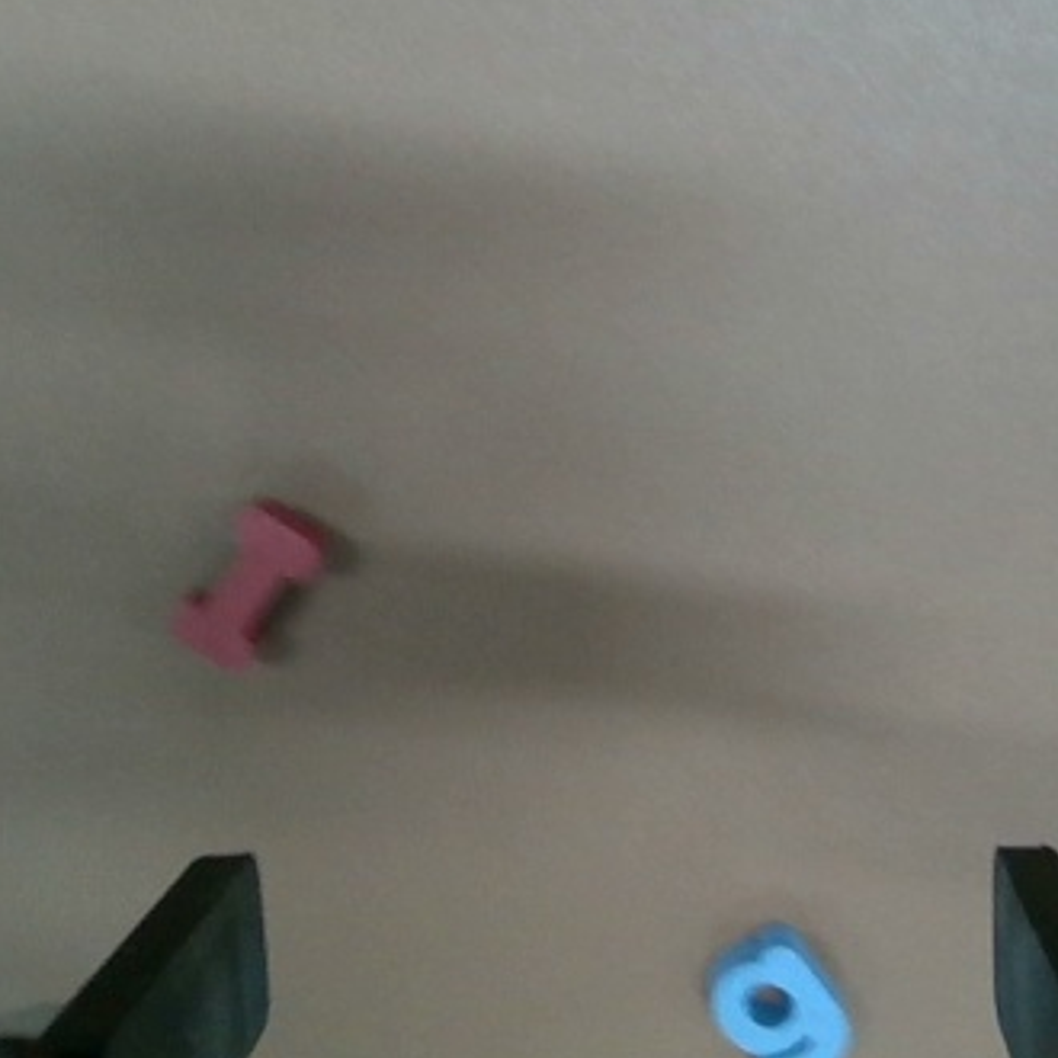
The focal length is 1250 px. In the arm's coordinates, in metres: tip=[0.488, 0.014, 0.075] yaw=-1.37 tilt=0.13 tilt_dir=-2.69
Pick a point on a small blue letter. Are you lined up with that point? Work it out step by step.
Small blue letter: at (774, 1001)
Spot straight below the gripper: (640, 615)
Error right in the image ≈ 0.027 m
Error up in the image ≈ -0.089 m
Image right, in the arm's axes = (cos(yaw), sin(yaw)) = (cos(-1.37), sin(-1.37)) = (0.199, -0.980)
Image up, in the arm's axes = (-sin(yaw), cos(yaw)) = (0.980, 0.199)
Move = error right × image right + error up × image up = 0.027 × (0.199, -0.980) + (-0.089) × (0.980, 0.199) = (-0.082, -0.044) m
Target = tip + move = (0.488, 0.014) + (-0.082, -0.044) = (0.406, -0.030) m
Distance to move = √((-0.082)² + (-0.044)²) = 0.093 m
Lined up (within 0.02 m)? 0.093 ≥ 0.02, so no
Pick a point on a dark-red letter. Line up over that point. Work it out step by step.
Dark-red letter: at (251, 581)
Spot straight below the gripper: (640, 615)
Error right in the image ≈ -0.072 m
Error up in the image ≈ 0.013 m
Image right, in the arm's axes = (cos(yaw), sin(yaw)) = (cos(-1.37), sin(-1.37)) = (0.199, -0.980)
Image up, in the arm's axes = (-sin(yaw), cos(yaw)) = (0.980, 0.199)
Move = error right × image right + error up × image up = -0.072 × (0.199, -0.980) + 0.013 × (0.980, 0.199) = (-0.002, 0.073) m
Target = tip + move = (0.488, 0.014) + (-0.002, 0.073) = (0.486, 0.087) m
Distance to move = √((-0.002)² + 0.073²) = 0.073 m
Lined up before the move (within 0.02 m)? 0.073 ≥ 0.02, so no
